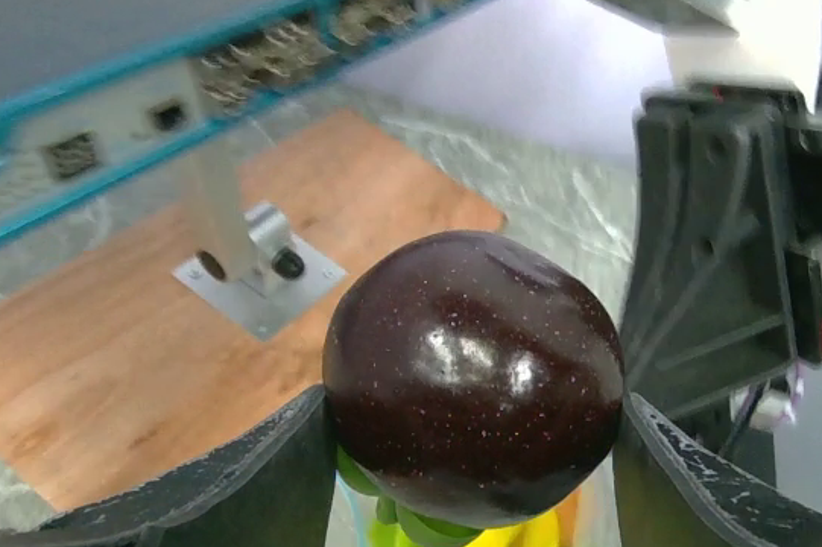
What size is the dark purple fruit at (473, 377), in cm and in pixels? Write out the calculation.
Actual span ≈ 5.9 cm
Edge pixels: (374, 267), (574, 490)
Span in the image = √((574 − 374)² + (490 − 267)²) = 300 px
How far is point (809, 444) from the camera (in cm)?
59.5
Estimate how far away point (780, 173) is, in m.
0.206
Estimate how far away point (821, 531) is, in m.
0.075
